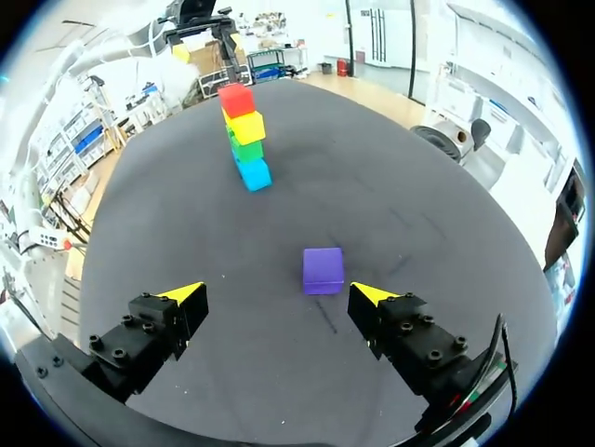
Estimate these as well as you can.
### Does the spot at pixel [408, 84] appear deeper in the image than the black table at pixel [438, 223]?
Yes

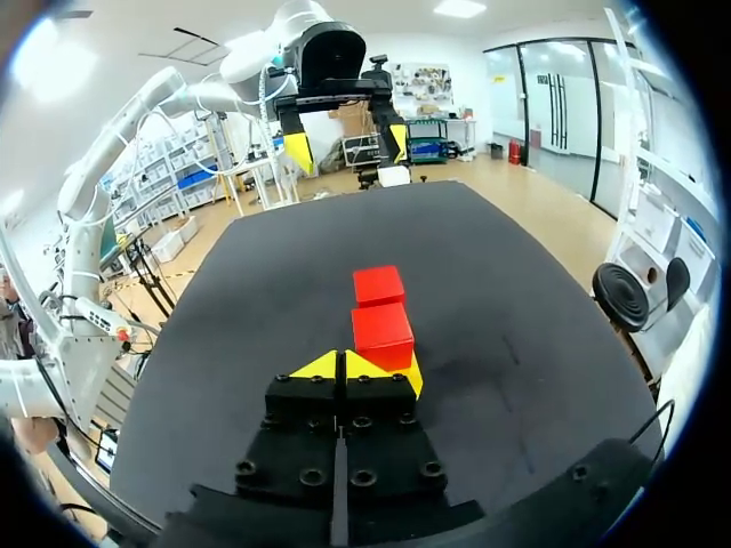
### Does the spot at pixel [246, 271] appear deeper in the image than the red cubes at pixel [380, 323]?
Yes

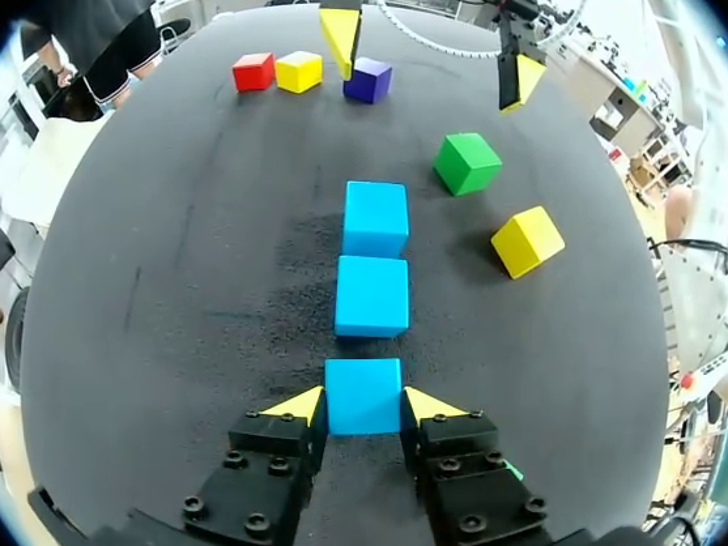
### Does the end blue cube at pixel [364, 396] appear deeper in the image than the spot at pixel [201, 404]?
No

